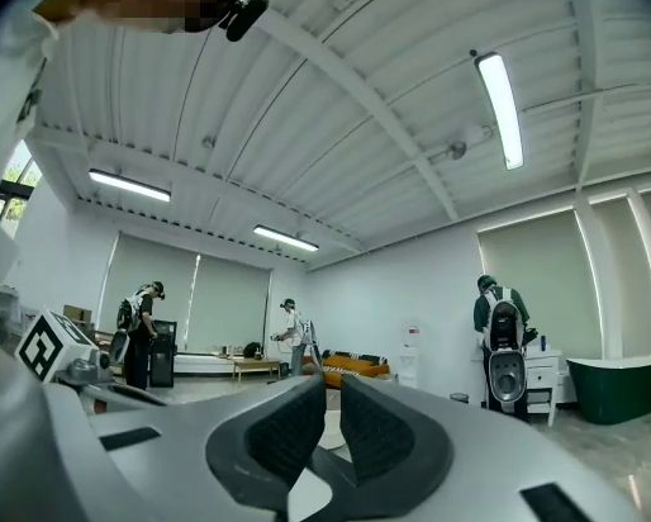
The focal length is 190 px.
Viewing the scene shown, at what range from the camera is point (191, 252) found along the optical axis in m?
3.786

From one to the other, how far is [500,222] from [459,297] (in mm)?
1339

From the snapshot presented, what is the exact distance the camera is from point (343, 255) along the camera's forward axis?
14.339ft

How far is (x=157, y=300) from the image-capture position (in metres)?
3.133

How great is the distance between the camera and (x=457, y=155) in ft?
4.599

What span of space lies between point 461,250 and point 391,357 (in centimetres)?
218.3

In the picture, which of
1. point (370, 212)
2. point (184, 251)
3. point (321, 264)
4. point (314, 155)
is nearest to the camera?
point (314, 155)

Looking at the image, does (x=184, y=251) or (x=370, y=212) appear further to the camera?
(x=184, y=251)

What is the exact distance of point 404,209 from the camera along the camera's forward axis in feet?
9.468

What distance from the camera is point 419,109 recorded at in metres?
1.408

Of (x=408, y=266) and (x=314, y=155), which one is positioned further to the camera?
(x=408, y=266)

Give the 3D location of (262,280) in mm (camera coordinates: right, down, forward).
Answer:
(-1585, 482, 4689)

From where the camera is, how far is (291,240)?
3139 mm

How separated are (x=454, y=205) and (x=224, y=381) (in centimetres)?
506.9

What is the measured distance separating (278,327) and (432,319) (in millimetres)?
3515

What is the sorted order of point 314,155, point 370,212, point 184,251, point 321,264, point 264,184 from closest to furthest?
point 314,155
point 264,184
point 370,212
point 184,251
point 321,264

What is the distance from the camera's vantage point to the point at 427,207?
2742 millimetres

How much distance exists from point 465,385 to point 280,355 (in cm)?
389.1

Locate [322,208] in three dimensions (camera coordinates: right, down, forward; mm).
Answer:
(-51, -834, 2999)

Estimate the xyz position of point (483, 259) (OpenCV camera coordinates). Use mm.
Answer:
(2361, -74, 2386)

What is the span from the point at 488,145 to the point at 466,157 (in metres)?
0.289

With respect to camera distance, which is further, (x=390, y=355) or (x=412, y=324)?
(x=390, y=355)

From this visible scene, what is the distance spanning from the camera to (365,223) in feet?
11.024
